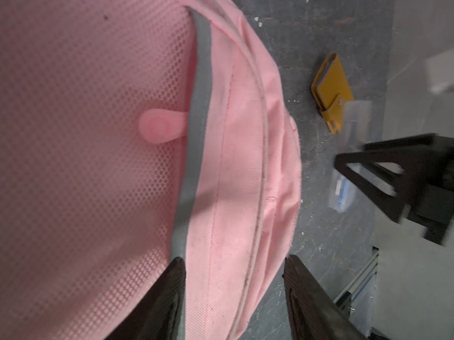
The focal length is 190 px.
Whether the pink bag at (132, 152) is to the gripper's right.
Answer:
no
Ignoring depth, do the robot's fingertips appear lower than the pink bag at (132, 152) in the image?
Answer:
yes
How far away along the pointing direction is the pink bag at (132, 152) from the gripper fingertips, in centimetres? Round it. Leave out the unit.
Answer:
1
